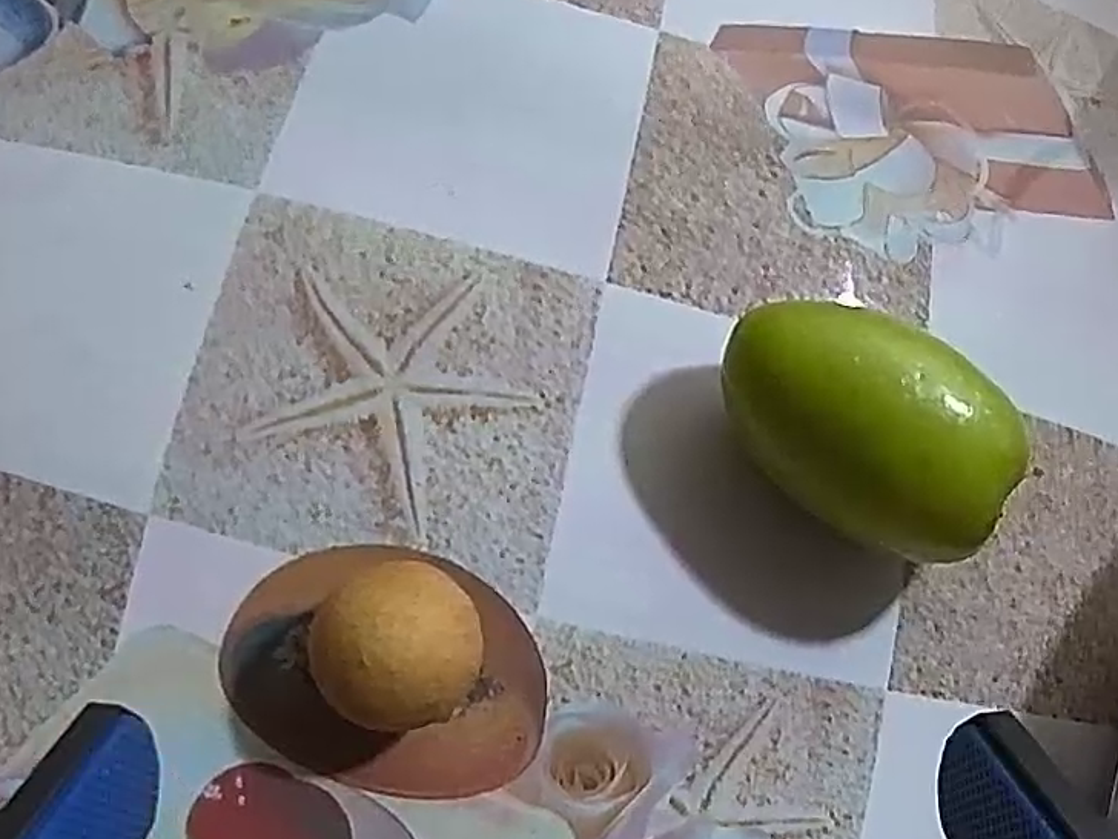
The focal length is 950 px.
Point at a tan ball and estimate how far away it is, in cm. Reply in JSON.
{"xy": [400, 632], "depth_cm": 13.1}
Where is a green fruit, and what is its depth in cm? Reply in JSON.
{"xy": [851, 403], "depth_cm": 14.1}
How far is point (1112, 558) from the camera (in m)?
0.178
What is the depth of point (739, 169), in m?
0.183
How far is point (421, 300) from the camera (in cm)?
16.6
